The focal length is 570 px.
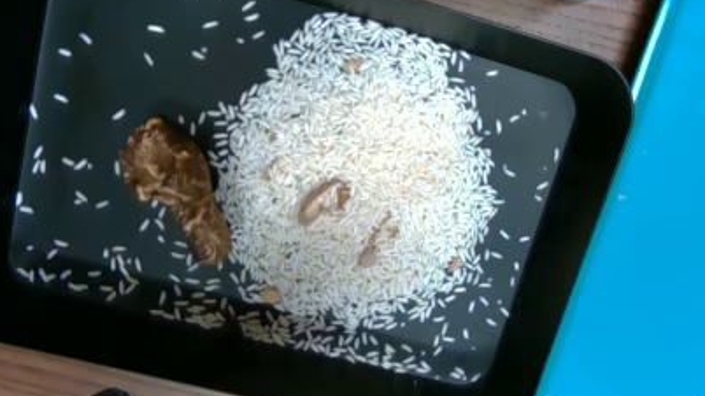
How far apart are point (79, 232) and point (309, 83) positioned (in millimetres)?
131

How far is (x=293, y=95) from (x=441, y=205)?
0.087 metres

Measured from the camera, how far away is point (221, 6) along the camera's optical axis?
0.265 m

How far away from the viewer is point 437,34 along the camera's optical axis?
0.865 ft

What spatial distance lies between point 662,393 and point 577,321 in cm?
6.8

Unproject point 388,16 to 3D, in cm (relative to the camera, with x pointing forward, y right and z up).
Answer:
(26.2, 1.7, 8.2)

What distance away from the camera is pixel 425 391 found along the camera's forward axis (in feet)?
0.964

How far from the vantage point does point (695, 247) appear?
0.916 feet

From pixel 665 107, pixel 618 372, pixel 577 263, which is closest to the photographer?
pixel 577 263

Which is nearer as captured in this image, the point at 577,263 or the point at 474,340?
the point at 577,263

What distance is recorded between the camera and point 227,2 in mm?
265

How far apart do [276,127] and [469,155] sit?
3.64 inches

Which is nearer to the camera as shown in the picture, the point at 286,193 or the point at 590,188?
the point at 590,188

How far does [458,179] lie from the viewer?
0.275 m

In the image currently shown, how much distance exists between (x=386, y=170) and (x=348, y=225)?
0.107ft

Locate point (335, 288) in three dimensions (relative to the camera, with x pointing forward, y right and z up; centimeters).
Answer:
(28.7, -0.8, -4.5)

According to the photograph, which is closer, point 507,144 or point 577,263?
point 577,263

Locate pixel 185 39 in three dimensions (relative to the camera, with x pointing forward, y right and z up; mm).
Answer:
(268, -75, 71)

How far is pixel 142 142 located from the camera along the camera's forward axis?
259mm

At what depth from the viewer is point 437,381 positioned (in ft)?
0.971

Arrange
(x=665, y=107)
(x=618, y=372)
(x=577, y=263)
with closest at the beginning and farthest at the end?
1. (x=577, y=263)
2. (x=665, y=107)
3. (x=618, y=372)

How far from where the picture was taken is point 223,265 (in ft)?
0.941

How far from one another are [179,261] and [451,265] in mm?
134
